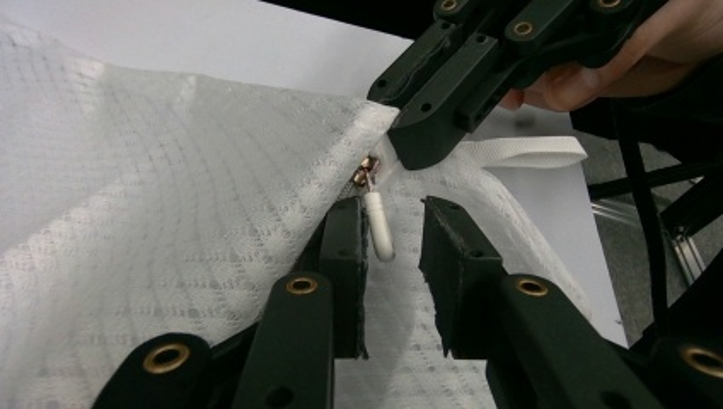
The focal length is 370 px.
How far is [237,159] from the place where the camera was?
6.25 inches

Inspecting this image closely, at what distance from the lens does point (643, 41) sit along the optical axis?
144 mm

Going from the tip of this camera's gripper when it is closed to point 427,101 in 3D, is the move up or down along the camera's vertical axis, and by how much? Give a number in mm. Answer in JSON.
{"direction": "up", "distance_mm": 43}

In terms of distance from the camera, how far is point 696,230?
1.196 meters

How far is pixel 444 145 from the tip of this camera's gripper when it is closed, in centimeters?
4.1

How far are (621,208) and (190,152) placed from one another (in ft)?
4.764

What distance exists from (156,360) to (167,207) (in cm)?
10.2

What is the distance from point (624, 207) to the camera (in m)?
1.264

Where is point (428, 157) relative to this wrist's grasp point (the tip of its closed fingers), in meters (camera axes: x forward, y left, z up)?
(0.022, -0.015, 0.025)

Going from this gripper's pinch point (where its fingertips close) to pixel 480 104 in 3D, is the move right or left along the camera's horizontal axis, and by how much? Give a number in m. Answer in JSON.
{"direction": "right", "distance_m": 0.032}

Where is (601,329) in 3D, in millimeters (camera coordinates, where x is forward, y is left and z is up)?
(147, -96, -50)

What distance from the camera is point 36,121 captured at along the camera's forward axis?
0.164 metres

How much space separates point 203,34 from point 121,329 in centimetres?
20.4

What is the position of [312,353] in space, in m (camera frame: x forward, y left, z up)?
(0.055, 0.007, -0.022)

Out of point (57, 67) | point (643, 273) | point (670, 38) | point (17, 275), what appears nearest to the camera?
point (17, 275)

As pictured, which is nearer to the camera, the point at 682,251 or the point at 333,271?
the point at 333,271

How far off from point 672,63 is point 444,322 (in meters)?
0.189

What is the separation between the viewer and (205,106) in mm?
189

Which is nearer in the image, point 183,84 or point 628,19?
point 628,19

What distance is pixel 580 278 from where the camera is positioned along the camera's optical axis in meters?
0.164

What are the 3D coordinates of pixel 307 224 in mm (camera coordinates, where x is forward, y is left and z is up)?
(97, 14, -5)

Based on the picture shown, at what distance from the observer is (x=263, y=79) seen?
0.217 metres

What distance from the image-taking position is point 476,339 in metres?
0.078

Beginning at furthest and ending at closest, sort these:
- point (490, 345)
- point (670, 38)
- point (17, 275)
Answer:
point (670, 38), point (17, 275), point (490, 345)

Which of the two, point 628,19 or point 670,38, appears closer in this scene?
point 628,19

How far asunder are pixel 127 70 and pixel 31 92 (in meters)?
0.043

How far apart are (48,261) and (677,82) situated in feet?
0.946
